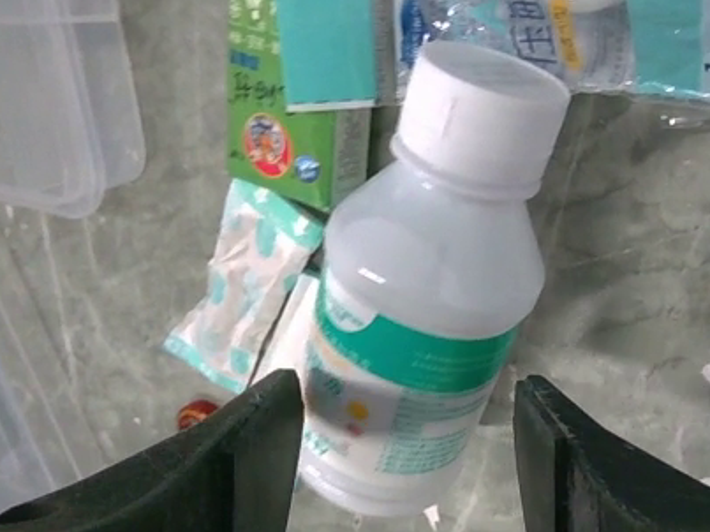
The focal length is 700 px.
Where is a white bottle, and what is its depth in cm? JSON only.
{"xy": [434, 261], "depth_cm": 12.5}
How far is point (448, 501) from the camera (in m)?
0.205
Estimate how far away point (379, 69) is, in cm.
14.9
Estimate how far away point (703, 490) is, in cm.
8.3
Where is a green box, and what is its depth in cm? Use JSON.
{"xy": [305, 155], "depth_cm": 15.8}
